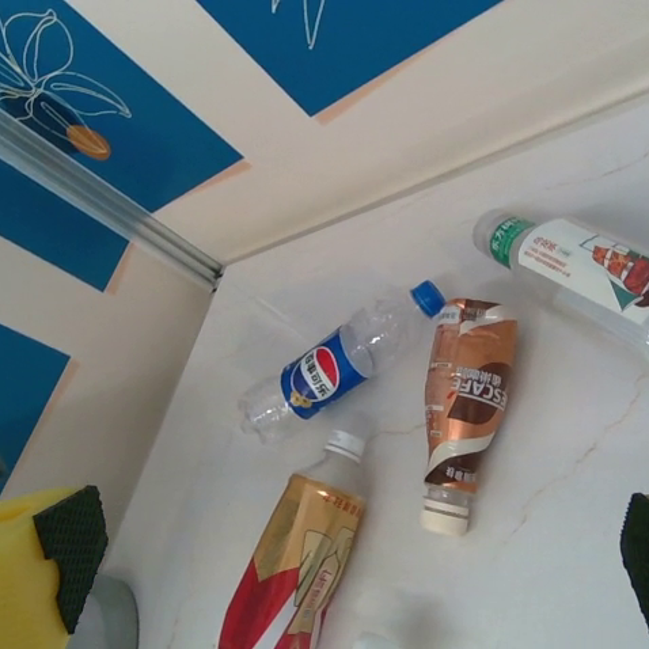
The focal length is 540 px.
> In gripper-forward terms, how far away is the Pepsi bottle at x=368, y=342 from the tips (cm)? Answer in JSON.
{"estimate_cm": 34.8}
